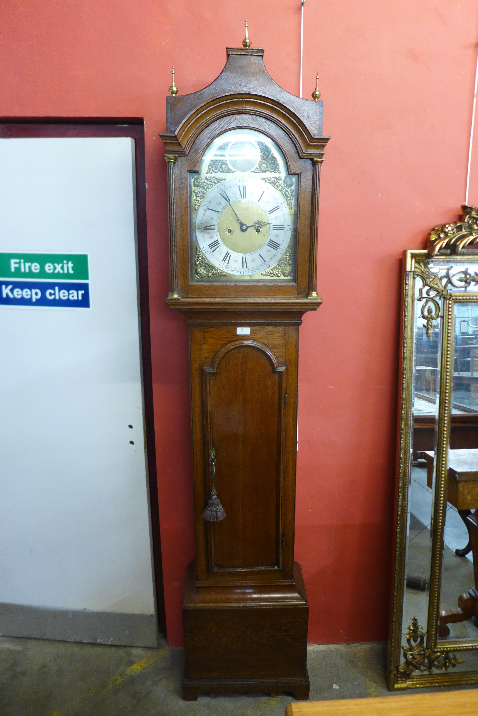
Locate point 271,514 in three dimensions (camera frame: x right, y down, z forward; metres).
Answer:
(0.12, 0.58, 1.53)

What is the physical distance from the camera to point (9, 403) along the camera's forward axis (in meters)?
1.78

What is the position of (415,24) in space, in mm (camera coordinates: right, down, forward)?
(639, -1210, 1494)

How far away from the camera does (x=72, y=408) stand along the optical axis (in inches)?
69.4

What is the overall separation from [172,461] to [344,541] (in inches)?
32.5

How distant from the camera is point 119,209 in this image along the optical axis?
1.62 m

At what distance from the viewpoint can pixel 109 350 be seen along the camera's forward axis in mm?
1716

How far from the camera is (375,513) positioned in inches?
69.6

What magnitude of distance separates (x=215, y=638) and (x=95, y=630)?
0.67m

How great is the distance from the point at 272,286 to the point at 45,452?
1.23 meters

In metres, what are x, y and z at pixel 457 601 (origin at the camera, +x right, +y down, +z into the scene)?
(0.89, 1.00, 1.68)

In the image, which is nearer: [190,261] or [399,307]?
[190,261]

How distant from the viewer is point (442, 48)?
1509 mm

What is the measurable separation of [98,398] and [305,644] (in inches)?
50.0

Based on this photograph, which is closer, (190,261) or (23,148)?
(190,261)

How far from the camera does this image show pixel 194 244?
1350 mm

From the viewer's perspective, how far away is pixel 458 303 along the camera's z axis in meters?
1.58

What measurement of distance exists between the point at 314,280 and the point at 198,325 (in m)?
0.42

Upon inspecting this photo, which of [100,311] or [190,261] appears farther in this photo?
[100,311]

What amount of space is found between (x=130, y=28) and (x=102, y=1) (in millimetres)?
132

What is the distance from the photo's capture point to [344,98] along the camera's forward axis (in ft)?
4.99
